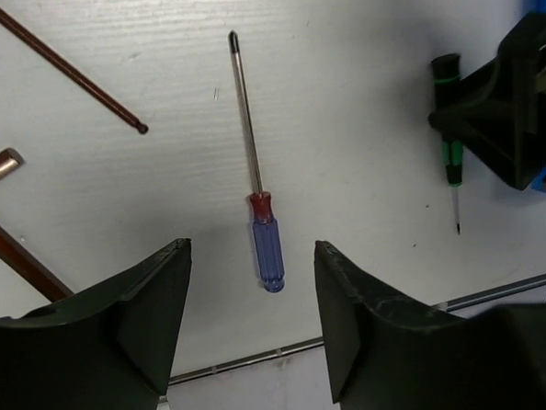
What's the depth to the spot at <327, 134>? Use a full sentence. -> The spot at <327, 134> has a depth from the camera of 0.245 meters.
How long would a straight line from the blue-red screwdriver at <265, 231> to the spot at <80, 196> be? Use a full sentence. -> The distance from the blue-red screwdriver at <265, 231> to the spot at <80, 196> is 0.117 meters.
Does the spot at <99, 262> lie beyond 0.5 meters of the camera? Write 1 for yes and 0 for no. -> 0
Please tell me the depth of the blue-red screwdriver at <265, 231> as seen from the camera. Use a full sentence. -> Along the camera's viewing axis, the blue-red screwdriver at <265, 231> is 0.247 meters out.
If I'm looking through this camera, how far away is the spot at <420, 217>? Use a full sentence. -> The spot at <420, 217> has a depth from the camera of 0.293 meters.
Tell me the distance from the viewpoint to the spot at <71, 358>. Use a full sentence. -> The depth of the spot at <71, 358> is 0.057 meters.
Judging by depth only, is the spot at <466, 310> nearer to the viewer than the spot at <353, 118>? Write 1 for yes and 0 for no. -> 0
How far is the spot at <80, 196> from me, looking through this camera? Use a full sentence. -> The spot at <80, 196> lies at roughly 0.212 meters from the camera.
